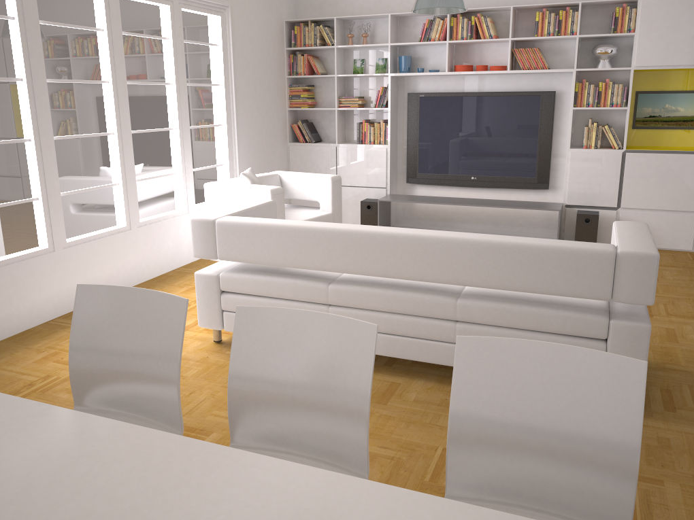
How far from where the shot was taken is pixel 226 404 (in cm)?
319

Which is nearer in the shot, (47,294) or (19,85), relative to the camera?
(19,85)

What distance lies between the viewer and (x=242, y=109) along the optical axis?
6.55m

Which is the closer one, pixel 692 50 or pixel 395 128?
pixel 692 50

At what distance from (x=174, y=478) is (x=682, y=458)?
2.31 m

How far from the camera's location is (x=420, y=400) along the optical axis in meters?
3.21

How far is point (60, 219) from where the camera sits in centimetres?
444

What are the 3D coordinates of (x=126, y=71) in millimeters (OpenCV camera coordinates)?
(-1823, -1561, 4966)

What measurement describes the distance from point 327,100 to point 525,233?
2924 millimetres

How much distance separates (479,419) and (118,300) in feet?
4.22

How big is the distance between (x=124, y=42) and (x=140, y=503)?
4.49 meters

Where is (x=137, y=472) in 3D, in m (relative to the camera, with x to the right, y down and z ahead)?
(-0.49, 0.49, 1.41)

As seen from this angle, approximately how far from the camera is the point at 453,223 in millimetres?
7330

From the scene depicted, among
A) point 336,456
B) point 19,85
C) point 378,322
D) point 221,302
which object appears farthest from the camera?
point 19,85

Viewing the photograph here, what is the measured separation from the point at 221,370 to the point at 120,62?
9.10ft

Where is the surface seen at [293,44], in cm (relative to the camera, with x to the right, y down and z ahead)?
(-65, -262, 727)

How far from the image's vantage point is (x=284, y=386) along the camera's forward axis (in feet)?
6.11

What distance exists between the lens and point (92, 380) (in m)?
2.15

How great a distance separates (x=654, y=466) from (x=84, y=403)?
2351mm

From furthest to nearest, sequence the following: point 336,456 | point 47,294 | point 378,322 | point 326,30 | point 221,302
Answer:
point 326,30 → point 47,294 → point 221,302 → point 378,322 → point 336,456

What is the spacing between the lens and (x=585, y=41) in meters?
6.31

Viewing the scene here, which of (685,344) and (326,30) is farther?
(326,30)

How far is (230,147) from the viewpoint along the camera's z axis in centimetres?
641
